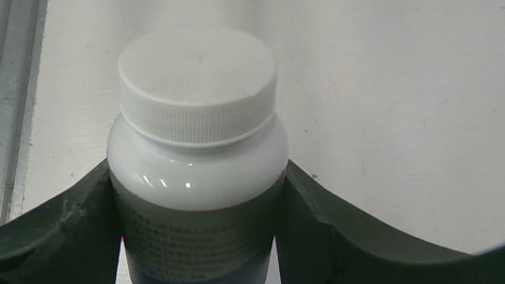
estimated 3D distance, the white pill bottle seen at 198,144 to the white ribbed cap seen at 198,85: 0.5 inches
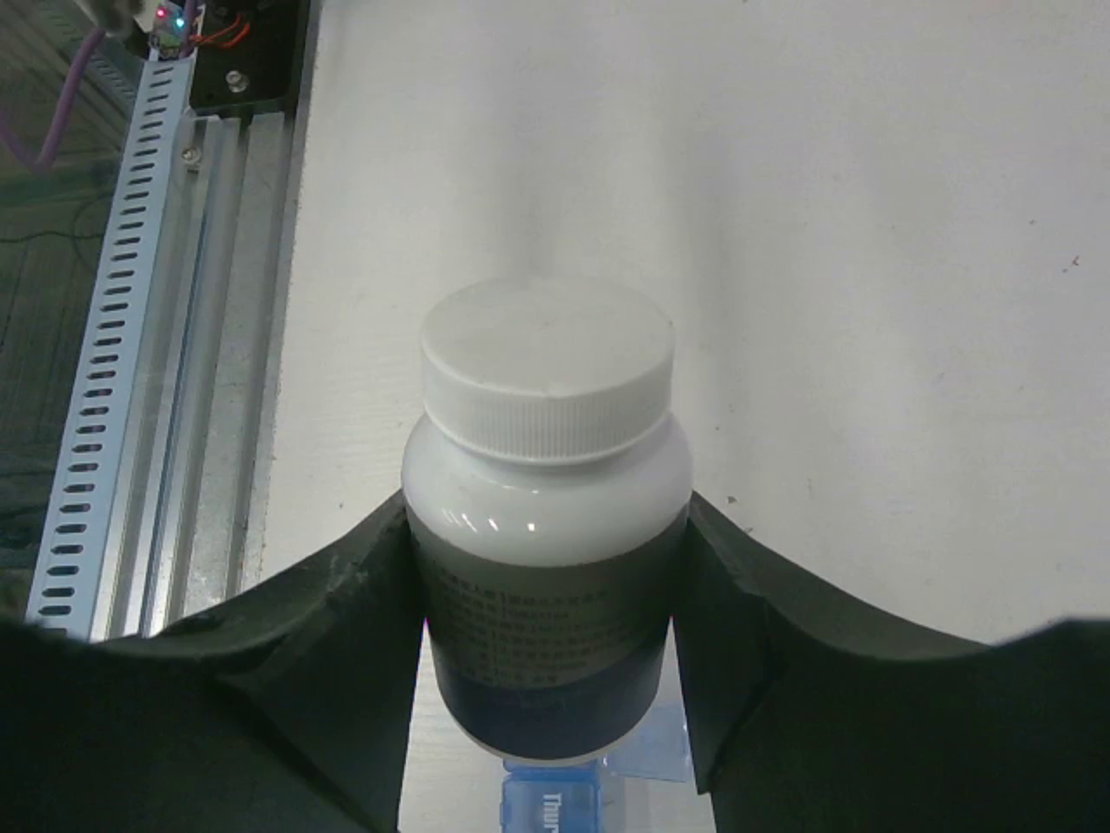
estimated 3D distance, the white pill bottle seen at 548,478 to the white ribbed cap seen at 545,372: 0.6 inches
